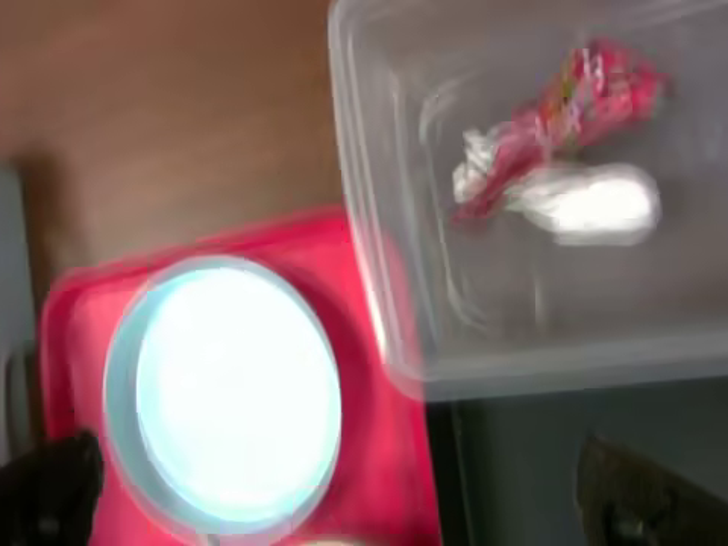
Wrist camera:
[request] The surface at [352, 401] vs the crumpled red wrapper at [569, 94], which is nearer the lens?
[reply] The crumpled red wrapper at [569, 94] is nearer.
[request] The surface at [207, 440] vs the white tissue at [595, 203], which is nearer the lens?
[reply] The white tissue at [595, 203] is nearer.
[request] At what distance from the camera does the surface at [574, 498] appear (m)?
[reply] Approximately 0.279 m.
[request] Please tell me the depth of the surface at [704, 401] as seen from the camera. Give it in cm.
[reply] The surface at [704, 401] sits about 26.2 cm away.
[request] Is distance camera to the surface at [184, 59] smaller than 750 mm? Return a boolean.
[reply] true
